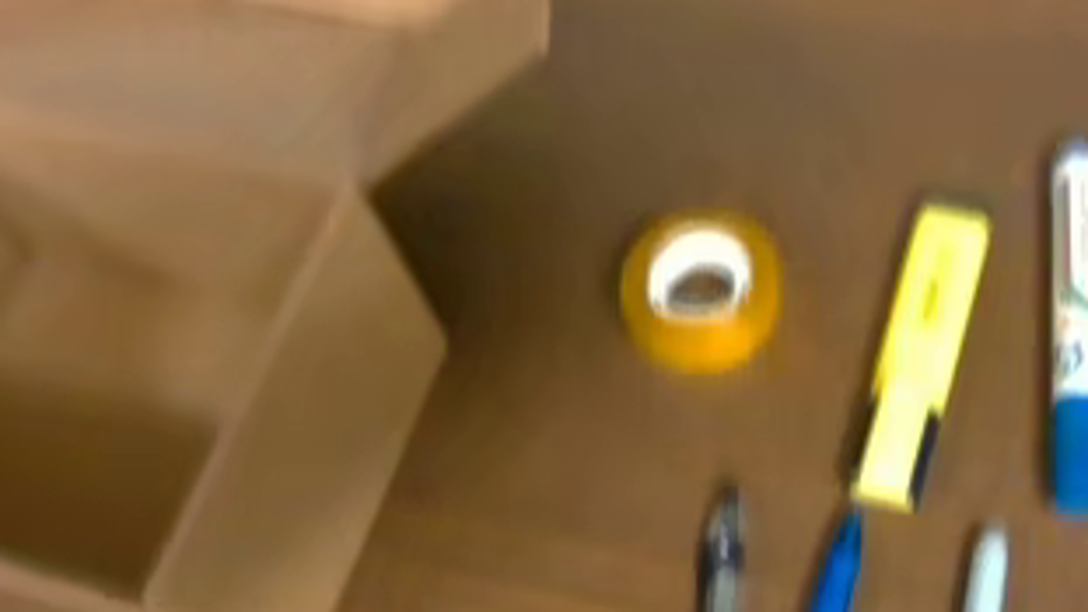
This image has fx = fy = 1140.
(1) Suppose the box at [54, 351] gets flicked horizontally so it leaves the picture as soon as possible. Does it go left or right?
Solution: Left
(2) Would the box at [54, 351] be cut away before the middle if you cropped the photo bit by bit from its right side?
Solution: No
